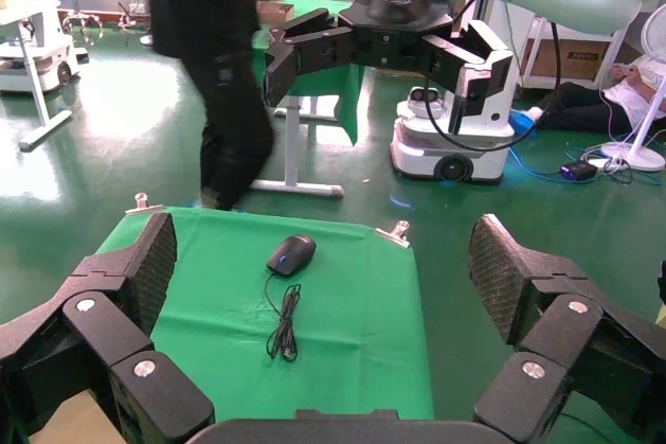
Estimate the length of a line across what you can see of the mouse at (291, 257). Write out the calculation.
Physical size: about 9.4 cm
Endpoints: (277, 275), (308, 237)
Size in pixels = sqrt((308 - 277)^2 + (275 - 237)^2) = 49 px
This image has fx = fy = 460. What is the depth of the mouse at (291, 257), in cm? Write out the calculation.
Depth = focal length * physical size / size in pixels = 460 * 9.4 / 49 = 88.2 cm
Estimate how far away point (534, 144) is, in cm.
295.8
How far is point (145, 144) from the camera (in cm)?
280.5
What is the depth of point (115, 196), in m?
2.329
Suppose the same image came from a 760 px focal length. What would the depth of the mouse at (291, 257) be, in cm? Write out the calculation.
Depth = focal length * physical size / size in pixels = 760 * 9.4 / 49 = 145.8 cm
